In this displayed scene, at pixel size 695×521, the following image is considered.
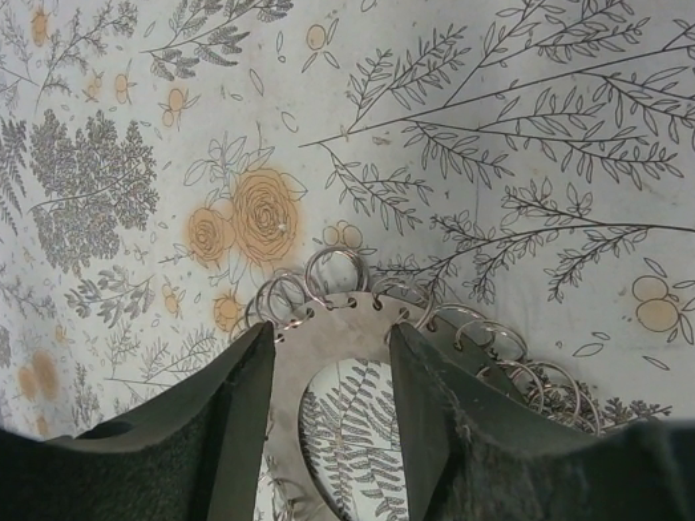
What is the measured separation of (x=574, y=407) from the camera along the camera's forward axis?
16.3cm

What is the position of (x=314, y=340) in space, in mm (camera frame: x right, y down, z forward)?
(-14, 35, 223)

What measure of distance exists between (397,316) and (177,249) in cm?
13.5

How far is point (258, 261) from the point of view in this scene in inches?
9.29

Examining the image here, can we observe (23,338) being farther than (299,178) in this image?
Yes

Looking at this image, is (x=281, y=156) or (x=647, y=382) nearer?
(x=647, y=382)

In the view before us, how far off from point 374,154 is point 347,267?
45 millimetres

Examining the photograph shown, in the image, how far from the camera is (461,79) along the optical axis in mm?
168

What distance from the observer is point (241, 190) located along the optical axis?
9.25 inches

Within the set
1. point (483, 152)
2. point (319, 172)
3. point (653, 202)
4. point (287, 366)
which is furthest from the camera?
point (287, 366)

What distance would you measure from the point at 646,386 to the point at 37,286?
1.276ft

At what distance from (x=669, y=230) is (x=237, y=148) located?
0.555 ft

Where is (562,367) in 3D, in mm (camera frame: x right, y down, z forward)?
(68, 34, 164)

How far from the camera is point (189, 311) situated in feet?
0.896

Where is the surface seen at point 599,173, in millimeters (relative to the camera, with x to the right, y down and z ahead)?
(72, -25, 149)

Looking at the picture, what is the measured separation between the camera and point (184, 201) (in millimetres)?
260

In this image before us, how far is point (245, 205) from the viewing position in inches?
9.27

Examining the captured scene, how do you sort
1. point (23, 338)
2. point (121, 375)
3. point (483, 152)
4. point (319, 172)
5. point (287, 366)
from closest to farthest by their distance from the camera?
point (483, 152) < point (319, 172) < point (287, 366) < point (121, 375) < point (23, 338)

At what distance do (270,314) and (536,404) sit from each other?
0.119m

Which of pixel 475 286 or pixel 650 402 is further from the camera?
pixel 475 286

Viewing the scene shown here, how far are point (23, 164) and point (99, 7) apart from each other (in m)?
0.142

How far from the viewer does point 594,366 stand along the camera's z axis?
0.158m

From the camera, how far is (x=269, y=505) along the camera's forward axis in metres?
0.260
